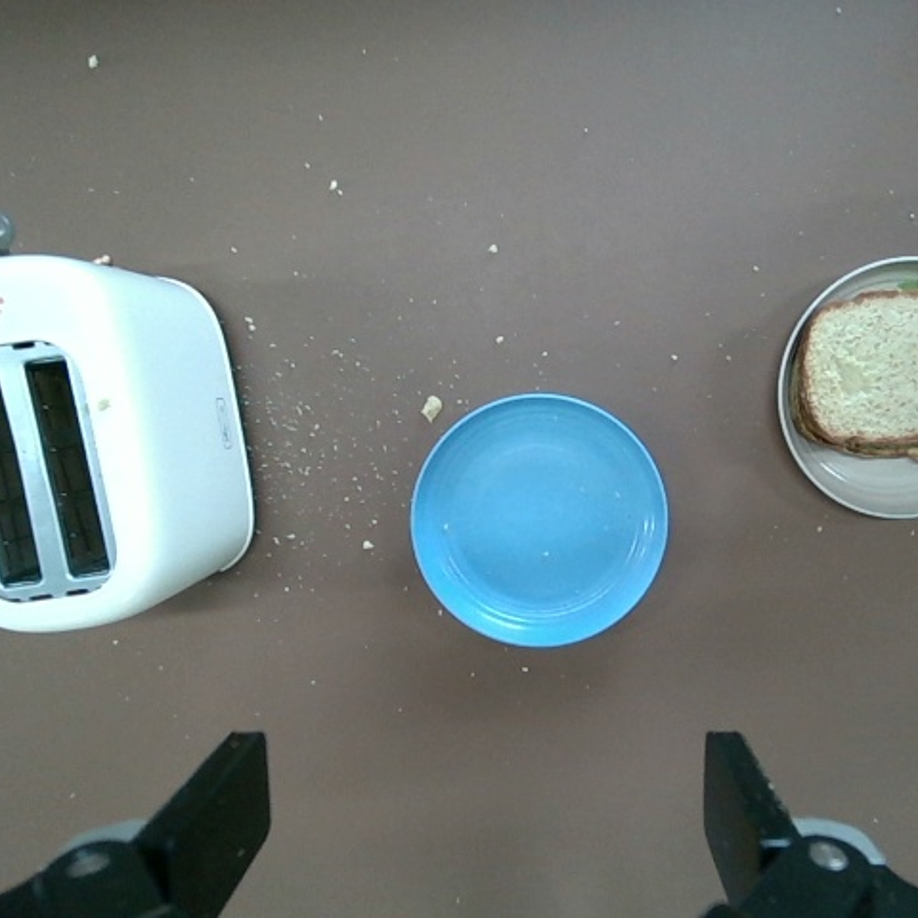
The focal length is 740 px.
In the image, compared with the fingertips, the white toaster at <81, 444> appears higher.
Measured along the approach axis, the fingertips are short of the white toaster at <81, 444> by 29 cm.
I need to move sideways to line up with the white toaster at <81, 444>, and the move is 27 cm left.
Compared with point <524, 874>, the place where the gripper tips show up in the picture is higher.
